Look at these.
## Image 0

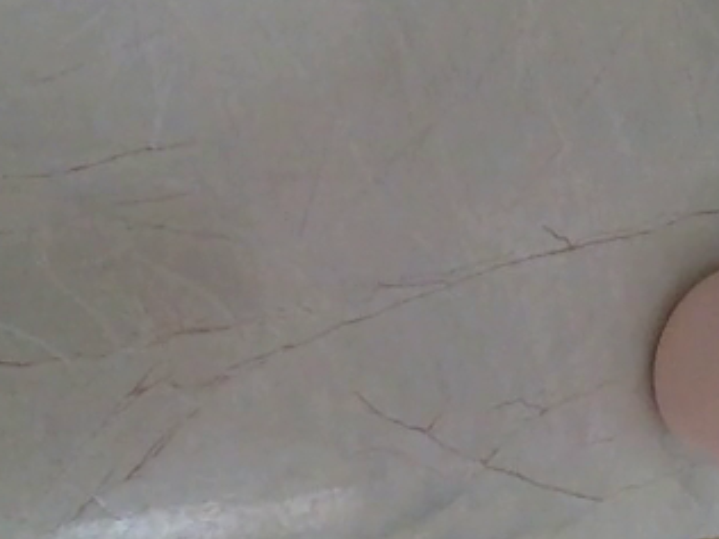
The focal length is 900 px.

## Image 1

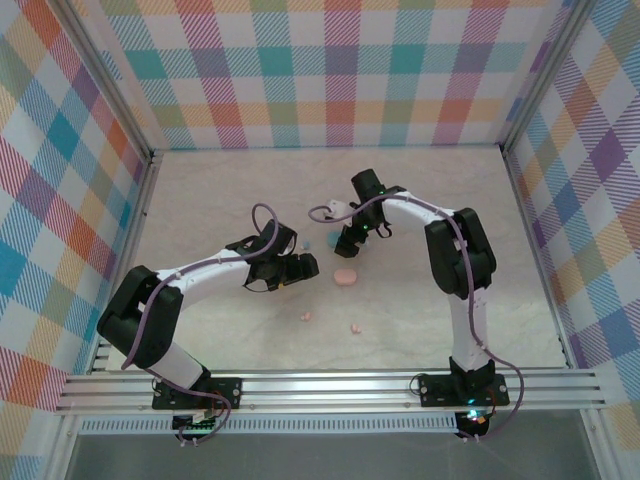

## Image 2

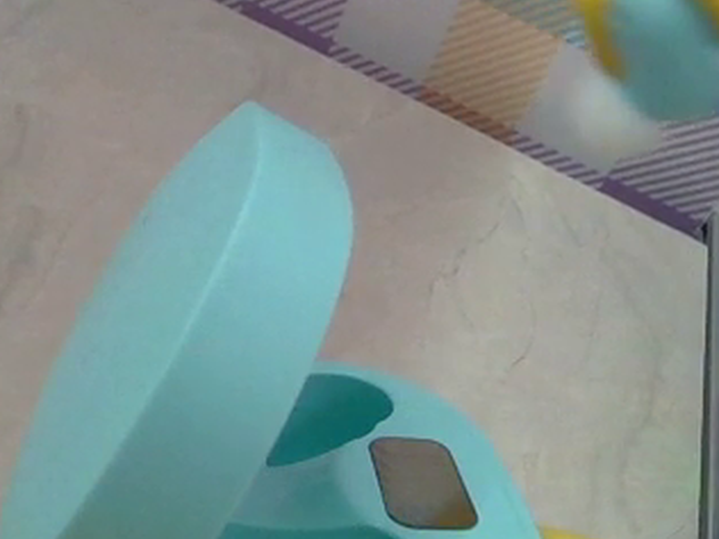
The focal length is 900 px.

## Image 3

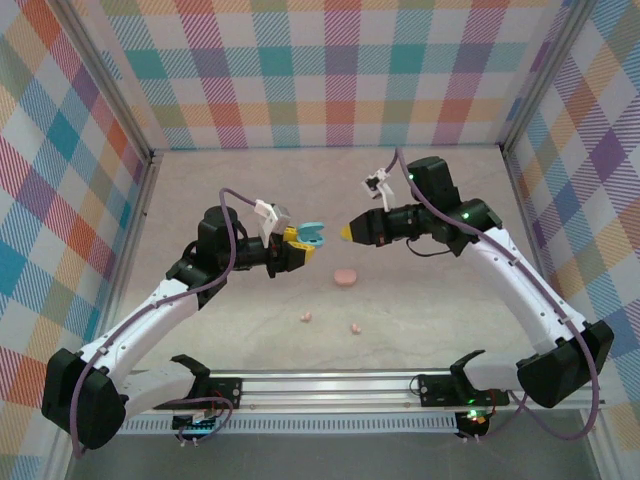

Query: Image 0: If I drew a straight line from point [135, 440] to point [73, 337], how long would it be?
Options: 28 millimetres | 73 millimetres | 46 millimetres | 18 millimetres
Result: 18 millimetres
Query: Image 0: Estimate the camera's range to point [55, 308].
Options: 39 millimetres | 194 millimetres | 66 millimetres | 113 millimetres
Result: 113 millimetres
